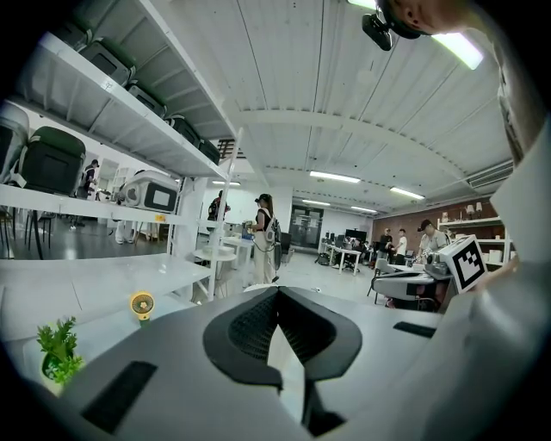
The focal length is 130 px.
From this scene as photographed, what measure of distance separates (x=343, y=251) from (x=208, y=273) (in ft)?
12.645

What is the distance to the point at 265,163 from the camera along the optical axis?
3657 mm

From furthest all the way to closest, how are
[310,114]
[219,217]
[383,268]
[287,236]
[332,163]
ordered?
[287,236] → [332,163] → [383,268] → [310,114] → [219,217]

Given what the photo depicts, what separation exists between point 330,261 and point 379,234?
2367mm

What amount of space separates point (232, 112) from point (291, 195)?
3.361 meters

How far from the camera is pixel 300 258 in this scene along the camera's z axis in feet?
15.123

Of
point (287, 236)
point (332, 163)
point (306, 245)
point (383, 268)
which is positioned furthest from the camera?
point (306, 245)

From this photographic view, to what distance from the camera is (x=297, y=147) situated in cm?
269.1

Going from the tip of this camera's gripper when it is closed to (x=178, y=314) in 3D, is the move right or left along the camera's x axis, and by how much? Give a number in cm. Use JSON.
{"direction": "left", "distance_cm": 6.4}

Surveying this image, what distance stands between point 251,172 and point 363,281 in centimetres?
460.3

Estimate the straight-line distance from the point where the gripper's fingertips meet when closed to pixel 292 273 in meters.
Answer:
3.269

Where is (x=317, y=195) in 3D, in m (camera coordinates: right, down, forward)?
(1.591, -1.005, 4.738)

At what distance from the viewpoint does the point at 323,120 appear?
1.662 metres

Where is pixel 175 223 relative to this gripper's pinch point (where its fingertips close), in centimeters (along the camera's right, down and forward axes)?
(-56.7, -4.2, 51.1)

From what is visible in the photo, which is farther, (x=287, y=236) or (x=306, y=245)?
(x=306, y=245)

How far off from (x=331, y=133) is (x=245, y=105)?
1586 mm

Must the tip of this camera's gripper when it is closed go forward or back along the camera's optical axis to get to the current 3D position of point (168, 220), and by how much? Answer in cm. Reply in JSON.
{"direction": "forward", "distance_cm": 46.0}

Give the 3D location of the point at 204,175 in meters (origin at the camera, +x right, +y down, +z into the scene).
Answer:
(-0.650, -0.426, 1.071)

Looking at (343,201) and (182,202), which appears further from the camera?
(343,201)

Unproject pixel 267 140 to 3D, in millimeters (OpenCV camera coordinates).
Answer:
(-176, -1788, 2598)

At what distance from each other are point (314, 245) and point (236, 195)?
3.493m

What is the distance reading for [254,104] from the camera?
1.681 m

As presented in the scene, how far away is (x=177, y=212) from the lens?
120.1 cm

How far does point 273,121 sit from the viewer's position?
1.796 meters

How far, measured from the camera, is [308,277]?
2.940 metres

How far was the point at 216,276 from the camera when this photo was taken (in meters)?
2.080

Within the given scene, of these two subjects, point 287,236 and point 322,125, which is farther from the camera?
point 287,236
